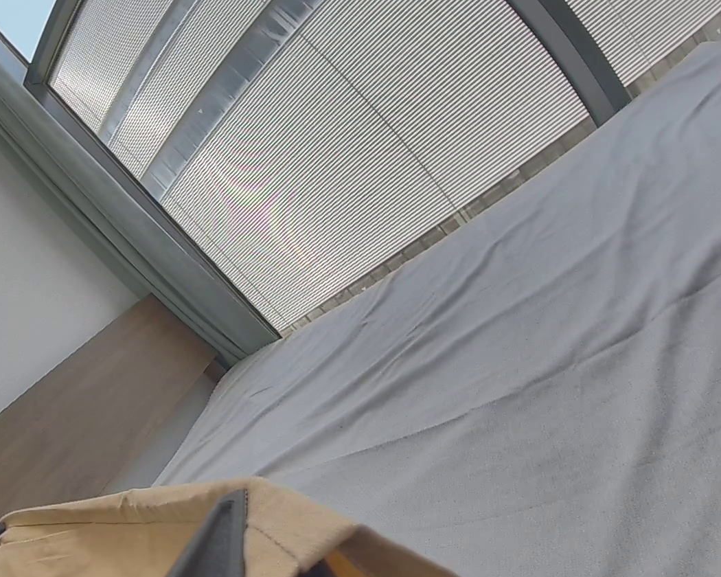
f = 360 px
> Does the point at (518, 342) or the point at (218, 224) sit farther from the camera?
The point at (218, 224)
> How far is the point at (218, 224) to the point at (205, 169)?
0.22 m
> I need to know: is the point at (16, 357) over 2 m from the camera?
Nope
> Would the point at (276, 327) be more than 0.6 m from the camera in this shot?
Yep
> Does the point at (205, 169) lie farther from the camera than the point at (460, 431)?
Yep
